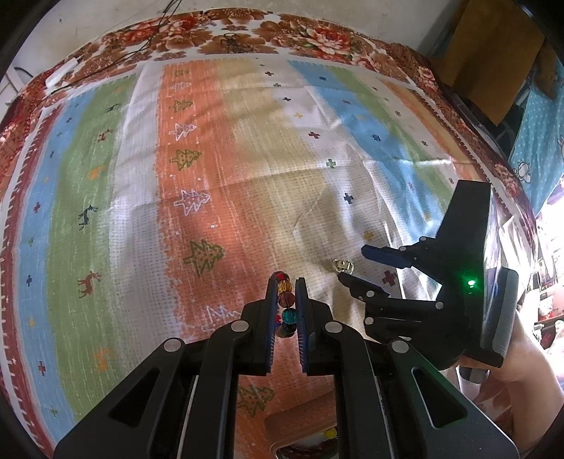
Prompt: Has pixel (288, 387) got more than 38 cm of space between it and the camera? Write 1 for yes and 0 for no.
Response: 0

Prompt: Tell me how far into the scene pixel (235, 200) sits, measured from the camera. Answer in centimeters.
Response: 24.1

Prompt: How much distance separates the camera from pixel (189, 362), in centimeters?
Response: 6.2

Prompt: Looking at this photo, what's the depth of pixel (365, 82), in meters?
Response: 0.499

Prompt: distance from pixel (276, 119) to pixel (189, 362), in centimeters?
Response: 33.8

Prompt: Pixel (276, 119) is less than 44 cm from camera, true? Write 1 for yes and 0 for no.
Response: 1

